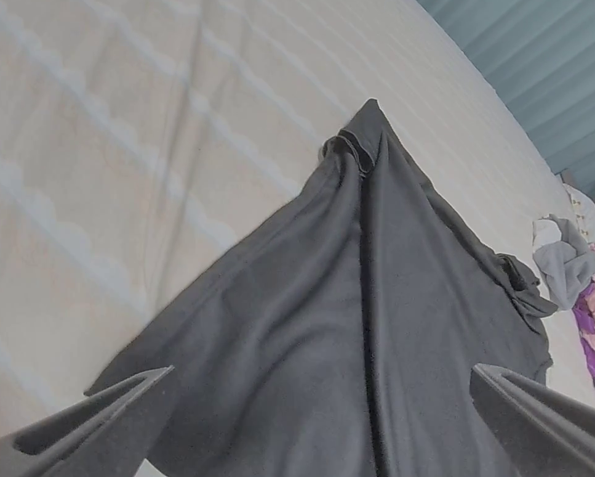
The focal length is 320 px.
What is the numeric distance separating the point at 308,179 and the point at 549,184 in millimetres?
1189

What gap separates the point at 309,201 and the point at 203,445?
0.613 feet

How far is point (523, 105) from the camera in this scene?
4.261ft

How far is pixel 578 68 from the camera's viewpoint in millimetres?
1042

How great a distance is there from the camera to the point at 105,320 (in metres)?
0.16

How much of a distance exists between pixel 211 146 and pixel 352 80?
25.6 cm

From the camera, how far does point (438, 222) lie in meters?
0.34

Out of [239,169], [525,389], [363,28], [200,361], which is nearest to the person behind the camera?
[525,389]

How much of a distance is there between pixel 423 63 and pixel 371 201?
52.9 centimetres

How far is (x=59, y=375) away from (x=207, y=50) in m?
0.28

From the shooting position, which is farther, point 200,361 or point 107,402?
point 200,361

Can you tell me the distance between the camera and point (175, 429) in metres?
0.15

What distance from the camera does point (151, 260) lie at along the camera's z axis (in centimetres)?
18.4

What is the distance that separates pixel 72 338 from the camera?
147 millimetres

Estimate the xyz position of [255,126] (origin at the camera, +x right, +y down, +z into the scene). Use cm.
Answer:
(-3.8, -9.8, 26.9)

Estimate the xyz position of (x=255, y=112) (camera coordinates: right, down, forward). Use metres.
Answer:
(-0.040, -0.113, 0.275)

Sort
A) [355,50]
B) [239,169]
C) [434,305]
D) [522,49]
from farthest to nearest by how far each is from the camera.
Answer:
[522,49]
[355,50]
[434,305]
[239,169]

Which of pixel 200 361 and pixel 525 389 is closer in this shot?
pixel 525 389

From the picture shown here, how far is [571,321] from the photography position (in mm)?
588

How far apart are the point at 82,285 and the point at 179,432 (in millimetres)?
94

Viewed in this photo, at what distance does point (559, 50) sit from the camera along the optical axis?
40.98 inches

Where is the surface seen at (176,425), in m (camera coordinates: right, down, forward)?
(-0.065, 0.098, 0.151)
